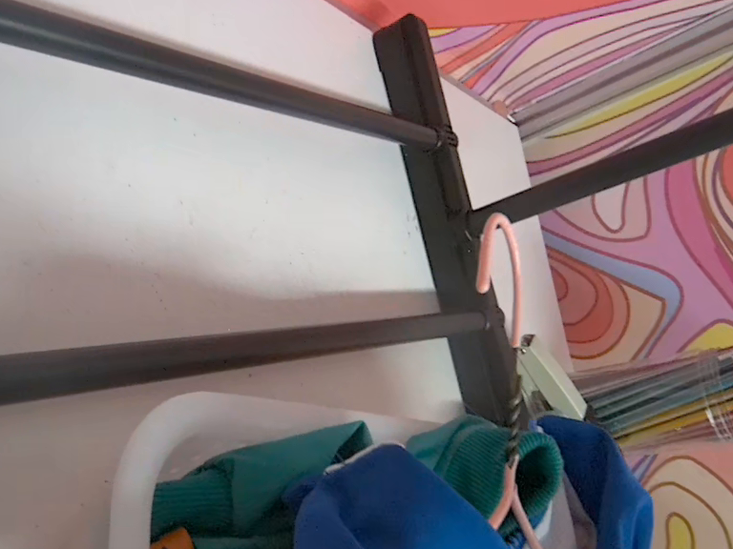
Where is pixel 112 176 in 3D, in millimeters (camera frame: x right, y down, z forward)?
(-139, -50, 330)

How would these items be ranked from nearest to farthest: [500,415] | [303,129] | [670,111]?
[303,129] < [500,415] < [670,111]

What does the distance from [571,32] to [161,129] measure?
56.8 centimetres

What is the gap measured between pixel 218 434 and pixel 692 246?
73.2 centimetres

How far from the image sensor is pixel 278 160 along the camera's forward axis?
46.0 cm

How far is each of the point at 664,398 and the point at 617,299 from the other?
0.682 ft

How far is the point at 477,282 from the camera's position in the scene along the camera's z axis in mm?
594

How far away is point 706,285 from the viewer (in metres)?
0.81

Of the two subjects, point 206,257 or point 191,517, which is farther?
point 206,257

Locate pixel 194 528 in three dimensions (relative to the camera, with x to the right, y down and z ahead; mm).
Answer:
(-61, 85, 216)

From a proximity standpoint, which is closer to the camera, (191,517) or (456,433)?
(191,517)

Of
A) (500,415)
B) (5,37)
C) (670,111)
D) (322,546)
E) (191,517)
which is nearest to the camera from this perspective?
(322,546)

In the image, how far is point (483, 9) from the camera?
72.4 cm

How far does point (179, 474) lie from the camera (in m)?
0.21

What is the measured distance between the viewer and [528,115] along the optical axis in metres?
0.95

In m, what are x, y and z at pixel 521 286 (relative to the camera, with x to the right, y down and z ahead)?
(0.154, 0.014, 0.751)

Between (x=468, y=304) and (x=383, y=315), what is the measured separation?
0.10m

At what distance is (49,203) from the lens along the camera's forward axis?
29.3cm

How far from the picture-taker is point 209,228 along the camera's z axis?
0.39 m

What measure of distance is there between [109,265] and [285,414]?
0.14 metres

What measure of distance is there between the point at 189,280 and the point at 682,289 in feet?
2.10

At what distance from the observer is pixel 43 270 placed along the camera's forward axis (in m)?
0.28

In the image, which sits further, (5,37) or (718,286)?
(718,286)
